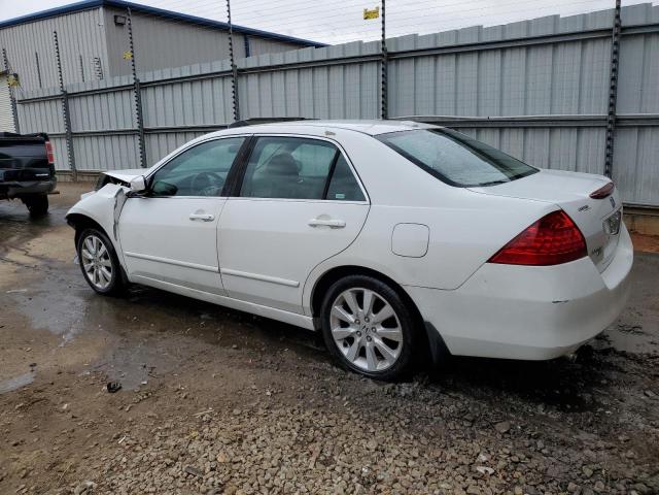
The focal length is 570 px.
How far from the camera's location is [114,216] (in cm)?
496

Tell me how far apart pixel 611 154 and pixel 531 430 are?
5057 mm

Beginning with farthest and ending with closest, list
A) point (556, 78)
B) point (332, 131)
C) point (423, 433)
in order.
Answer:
point (556, 78), point (332, 131), point (423, 433)

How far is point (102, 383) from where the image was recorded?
3.65 meters

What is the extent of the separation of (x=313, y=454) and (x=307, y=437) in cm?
16

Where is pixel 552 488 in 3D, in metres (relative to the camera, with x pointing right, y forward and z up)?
(0.97, 2.49, -1.04)

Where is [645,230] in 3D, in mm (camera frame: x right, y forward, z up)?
(3833, 6961, 206)

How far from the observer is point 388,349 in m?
3.41

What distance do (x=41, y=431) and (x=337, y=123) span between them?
2.59 metres

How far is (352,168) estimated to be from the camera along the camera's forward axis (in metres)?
3.52

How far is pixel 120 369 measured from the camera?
384 centimetres

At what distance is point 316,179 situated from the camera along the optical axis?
12.1 feet

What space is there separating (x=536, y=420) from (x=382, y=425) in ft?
2.69

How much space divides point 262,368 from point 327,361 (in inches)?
17.4

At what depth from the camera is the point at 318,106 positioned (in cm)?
956

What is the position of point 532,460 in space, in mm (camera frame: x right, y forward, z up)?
(954, 2689, -998)

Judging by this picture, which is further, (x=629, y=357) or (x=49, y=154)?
(x=49, y=154)

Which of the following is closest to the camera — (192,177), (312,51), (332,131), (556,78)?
(332,131)

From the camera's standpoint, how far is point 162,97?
12.3 metres

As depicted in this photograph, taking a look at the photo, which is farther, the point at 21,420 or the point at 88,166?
the point at 88,166

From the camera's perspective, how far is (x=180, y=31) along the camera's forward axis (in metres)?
19.5

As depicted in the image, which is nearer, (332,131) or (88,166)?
(332,131)

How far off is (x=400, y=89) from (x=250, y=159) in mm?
4982
